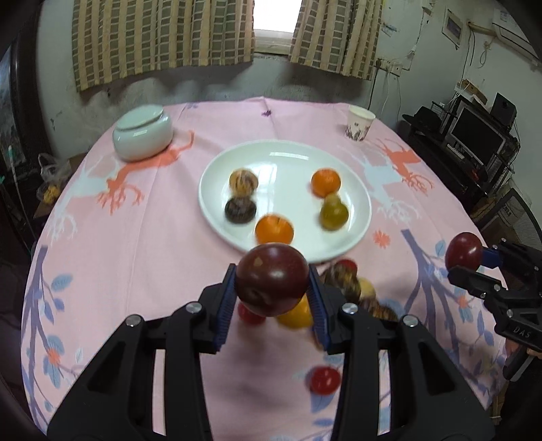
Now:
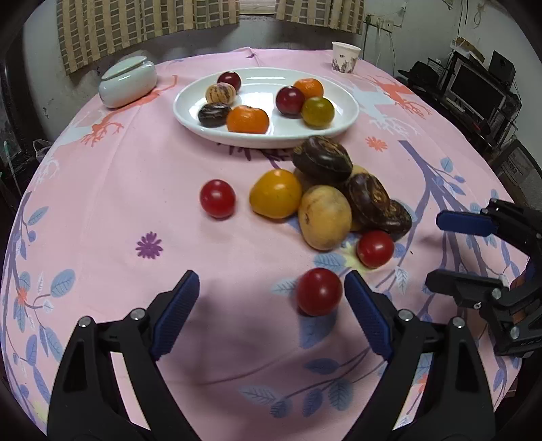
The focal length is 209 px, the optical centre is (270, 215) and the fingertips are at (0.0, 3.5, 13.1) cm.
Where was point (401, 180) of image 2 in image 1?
[397, 278]
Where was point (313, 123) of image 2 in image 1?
[329, 227]
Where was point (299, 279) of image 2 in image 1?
[312, 370]
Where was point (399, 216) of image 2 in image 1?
[389, 324]
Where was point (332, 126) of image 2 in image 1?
[346, 229]
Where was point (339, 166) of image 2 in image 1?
[351, 298]
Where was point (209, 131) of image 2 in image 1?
[236, 236]
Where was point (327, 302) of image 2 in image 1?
[331, 388]
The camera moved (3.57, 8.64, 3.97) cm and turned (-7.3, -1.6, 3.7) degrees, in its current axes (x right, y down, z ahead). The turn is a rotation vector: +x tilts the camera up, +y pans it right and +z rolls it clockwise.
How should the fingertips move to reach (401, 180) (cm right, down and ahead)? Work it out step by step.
Match in image 1: (397, 278)
Lens distortion: too large to triangulate
Depth ≈ 21.1 cm
Right of the camera ≈ 15.5 cm
Down from the camera ≈ -4.1 cm
From the fingertips = (right, down, depth) - fingertips = (15.5, -4.1, 21.1) - (0.0, 3.5, 13.1) = (15.5, -7.6, 8.0) cm
Would the fingertips close on that exact spot? no
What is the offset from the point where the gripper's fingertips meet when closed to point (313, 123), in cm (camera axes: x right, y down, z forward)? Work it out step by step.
Match in image 1: (329, 227)
Lens distortion: too large to triangulate
Depth ≈ 22.6 cm
Right of the camera ≈ 5.1 cm
Down from the camera ≈ -10.8 cm
From the fingertips = (right, down, depth) - fingertips = (5.1, -10.8, 22.6) - (0.0, 3.5, 13.1) = (5.1, -14.3, 9.5) cm
Would the fingertips close on that exact spot? no
